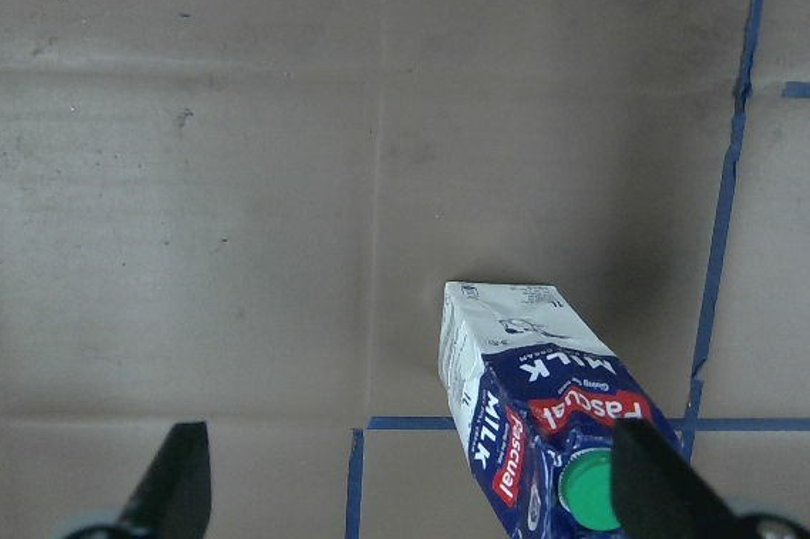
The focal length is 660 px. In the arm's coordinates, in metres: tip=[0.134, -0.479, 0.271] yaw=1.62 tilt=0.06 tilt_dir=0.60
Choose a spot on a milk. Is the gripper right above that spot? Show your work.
Milk: at (540, 413)
Going straight down, the gripper lands at: (363, 226)
Error right in the image ≈ 0.070 m
Error up in the image ≈ -0.052 m
Image right, in the arm's axes = (cos(yaw), sin(yaw)) = (cos(1.62), sin(1.62)) = (-0.049, 0.999)
Image up, in the arm's axes = (-sin(yaw), cos(yaw)) = (-0.999, -0.049)
Move = error right × image right + error up × image up = 0.070 × (-0.049, 0.999) + (-0.052) × (-0.999, -0.049) = (0.049, 0.072) m
Target = tip + move = (0.134, -0.479) + (0.049, 0.072) = (0.183, -0.407) m
Length of the move = √(0.049² + 0.072²) = 0.087 m
Lined up (within 0.02 m)? 0.087 ≥ 0.02, so no
